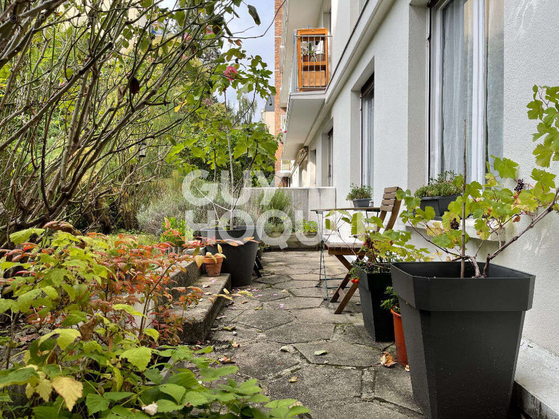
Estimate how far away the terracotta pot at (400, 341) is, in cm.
220.1
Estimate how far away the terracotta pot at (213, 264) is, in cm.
410.5
